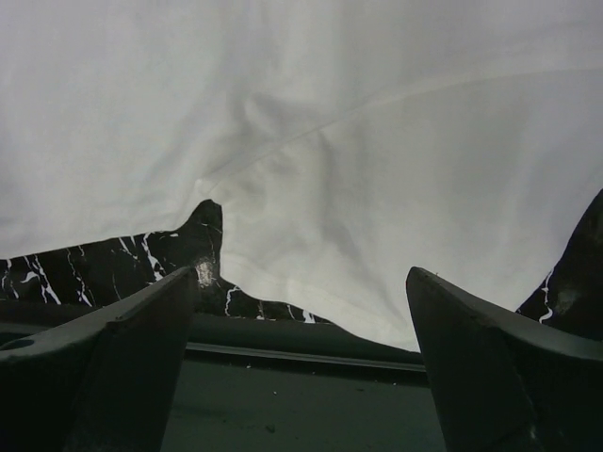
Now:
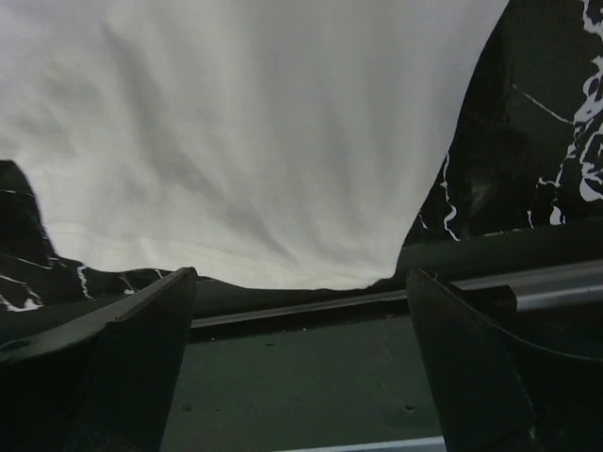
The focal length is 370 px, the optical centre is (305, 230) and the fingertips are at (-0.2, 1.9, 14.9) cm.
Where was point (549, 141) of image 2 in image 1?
out of view
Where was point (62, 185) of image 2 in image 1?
[244, 228]
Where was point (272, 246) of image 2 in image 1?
[389, 306]
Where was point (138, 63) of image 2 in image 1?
[335, 160]
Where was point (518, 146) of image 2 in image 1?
out of view
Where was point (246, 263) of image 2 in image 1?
[362, 315]
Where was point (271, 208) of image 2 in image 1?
[396, 277]
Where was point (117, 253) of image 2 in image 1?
[268, 286]
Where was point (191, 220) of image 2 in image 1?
[332, 274]
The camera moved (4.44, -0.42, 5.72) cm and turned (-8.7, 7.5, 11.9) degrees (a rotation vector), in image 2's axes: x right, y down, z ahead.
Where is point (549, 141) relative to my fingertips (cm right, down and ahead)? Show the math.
Match in image 1: out of view, so can't triangulate
Depth ≈ 15.5 cm
Right of the camera ≈ 10.4 cm
Down from the camera ≈ -3.8 cm
From the fingertips = (right, down, depth) − fingertips = (10.4, -3.8, 15.5) − (-0.2, 1.9, 14.9) = (10.6, -5.7, 0.6) cm
Would closing now pinch that exact spot? no
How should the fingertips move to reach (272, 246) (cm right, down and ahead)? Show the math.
Match in image 1: (389, 306)
Lens distortion: small
Without the rotation = (389, 306) rotated by (8.7, -7.5, -11.9) degrees = (346, 235)
Shift in x = 346 − 272 = 74 px
Pixels from centre = 346 − 305 = 41 px
Depth = (focal length × move right − pixels from centre × move ahead) ÷ shift = (370 × 4.44 − 41 × 5.72) ÷ 74 = (1642.8 − 234.52) ÷ 74 = 1408.28 ÷ 74 = 19.0 cm
Right of the camera = (x − centre x) × depth ÷ focal length = (272 − 305) × 19.0 ÷ 370 = -1.7 cm
Down from the camera = (y − centre y) × depth ÷ focal length = (246 − 230) × 19.0 ÷ 370 = 0.8 cm
From the fingertips = (right, down, depth) − fingertips = (-1.7, 0.8, 19.0) − (-0.2, 1.9, 14.9) = (-1.5, -1.1, 4.1) cm
Would closing now pinch that exact spot? no
